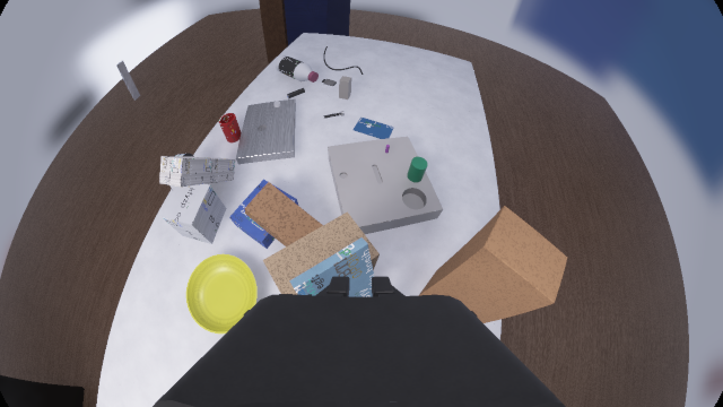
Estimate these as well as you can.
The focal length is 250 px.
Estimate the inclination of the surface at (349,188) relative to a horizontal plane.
Approximately 0 degrees.
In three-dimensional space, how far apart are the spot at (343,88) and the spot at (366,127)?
Approximately 13.2 centimetres.
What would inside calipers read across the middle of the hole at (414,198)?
Approximately 4.6 centimetres.
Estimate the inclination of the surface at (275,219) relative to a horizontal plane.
Approximately 22 degrees.
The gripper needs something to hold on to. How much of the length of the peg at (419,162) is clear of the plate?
Approximately 3.9 centimetres.
